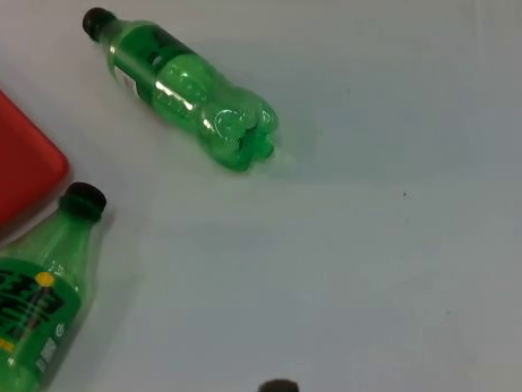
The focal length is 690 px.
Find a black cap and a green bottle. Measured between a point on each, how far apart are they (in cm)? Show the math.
Black cap: at (84, 201), depth: about 49.3 cm
Green bottle: at (232, 121), depth: about 52.2 cm
Difference in the image plane: about 11.8 cm
Depth difference = 52.2 - 49.3 = 2.9 cm
Total distance = sqrt(difference in the image plane^2 + depth difference^2) = sqrt(11.8^2 + 2.9^2) = 12.2 cm
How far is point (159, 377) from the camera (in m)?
0.439
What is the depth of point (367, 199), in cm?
53.0
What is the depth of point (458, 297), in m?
0.468
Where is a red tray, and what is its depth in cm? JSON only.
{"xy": [16, 165], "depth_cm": 56.8}
